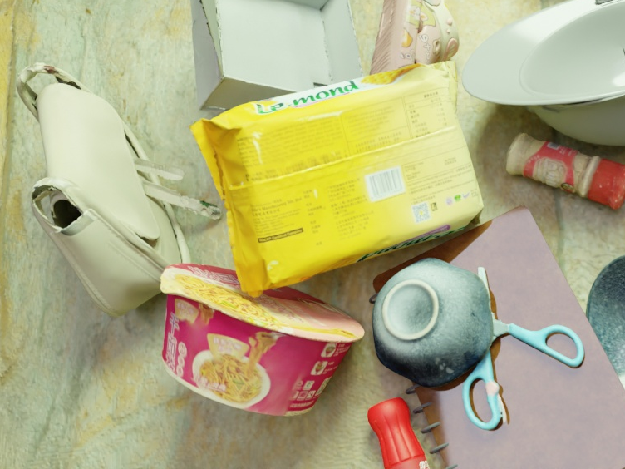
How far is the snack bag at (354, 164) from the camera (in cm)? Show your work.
Edges: (226, 212), (464, 136)
Physical span parallel to the image plane ≈ 21.3 cm
Span in pixels = sqrt((464 - 226)^2 + (212 - 136)^2) = 250 px
Focal length ≈ 760 px
Distance from the camera = focal length * physical span / span in pixels = 760 * 21.3 / 250 = 64.8 cm
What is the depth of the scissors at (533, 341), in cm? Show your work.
Edges: (482, 266), (482, 429)
Physical span parallel to the image plane ≈ 13.5 cm
Span in pixels = 429 - 266 = 163 px
Distance from the camera = focal length * physical span / span in pixels = 760 * 13.5 / 163 = 62.9 cm
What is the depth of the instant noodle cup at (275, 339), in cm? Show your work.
Edges: (161, 275), (362, 337)
Physical span parallel to the image plane ≈ 18.0 cm
Span in pixels = sqrt((362 - 161)^2 + (337 - 275)^2) = 210 px
Distance from the camera = focal length * physical span / span in pixels = 760 * 18.0 / 210 = 65.1 cm
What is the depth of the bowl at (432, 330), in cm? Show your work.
Edges: (432, 258), (432, 387)
Physical span parallel to the image plane ≈ 10.8 cm
Span in pixels = 387 - 258 = 129 px
Distance from the camera = focal length * physical span / span in pixels = 760 * 10.8 / 129 = 63.6 cm
